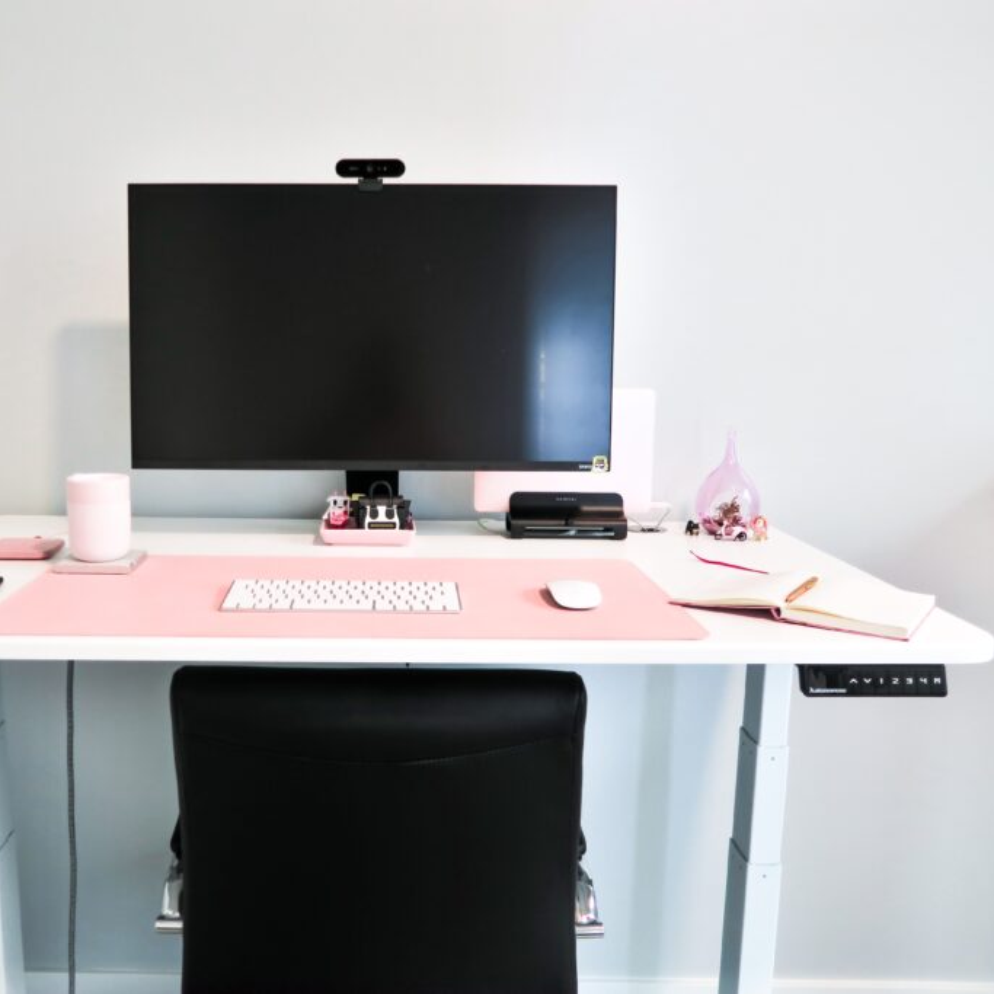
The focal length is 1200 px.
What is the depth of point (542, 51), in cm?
183.4
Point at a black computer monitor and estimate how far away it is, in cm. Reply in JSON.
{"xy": [370, 326], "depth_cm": 170.7}
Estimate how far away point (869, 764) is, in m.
1.991
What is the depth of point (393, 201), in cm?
168.7
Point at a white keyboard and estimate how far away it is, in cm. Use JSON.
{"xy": [344, 595], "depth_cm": 141.3}
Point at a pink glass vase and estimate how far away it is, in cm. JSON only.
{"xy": [729, 499], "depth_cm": 183.9}
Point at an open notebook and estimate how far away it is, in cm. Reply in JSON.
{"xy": [814, 601], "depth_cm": 136.8}
